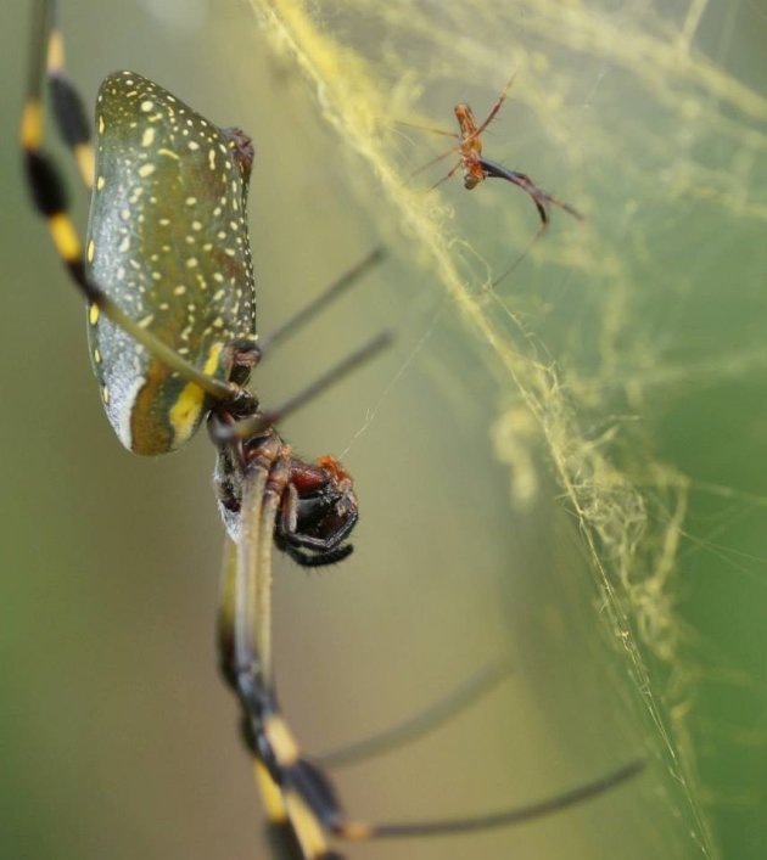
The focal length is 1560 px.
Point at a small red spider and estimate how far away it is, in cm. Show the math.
Location: (492, 168)
Endpoints: (453, 110), (546, 229)
Size in pixels = sqrt((546 - 453)^2 + (229 - 110)^2) = 151 px
Real size: about 1.3 cm
Distance from the camera = focal length * real size / size in pixels = 1560 * 1.3 / 151 = 13.4 cm
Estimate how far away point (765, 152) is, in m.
0.132
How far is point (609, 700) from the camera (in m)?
0.135
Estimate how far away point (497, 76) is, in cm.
13.7
